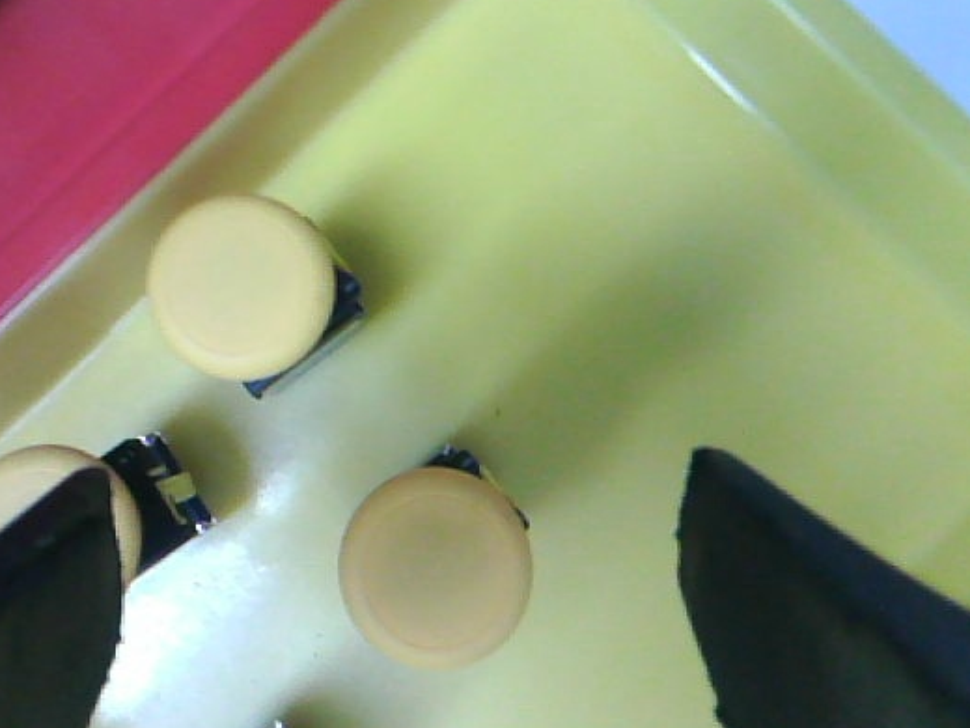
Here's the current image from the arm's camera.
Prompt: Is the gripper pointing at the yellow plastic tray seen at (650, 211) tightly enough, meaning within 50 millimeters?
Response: no

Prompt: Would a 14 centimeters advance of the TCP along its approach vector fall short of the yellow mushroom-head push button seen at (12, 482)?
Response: no

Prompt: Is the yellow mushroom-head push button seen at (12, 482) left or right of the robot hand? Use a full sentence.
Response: Compared with the jaws, the yellow mushroom-head push button seen at (12, 482) is off to the left.

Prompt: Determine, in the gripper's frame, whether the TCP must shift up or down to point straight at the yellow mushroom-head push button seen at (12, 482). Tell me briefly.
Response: You'd move down.

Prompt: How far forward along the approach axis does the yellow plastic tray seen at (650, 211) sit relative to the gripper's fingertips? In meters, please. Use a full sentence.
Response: Counting only the direction the gripper points, the yellow plastic tray seen at (650, 211) is ahead of the jaw tips by 0.149 meters.

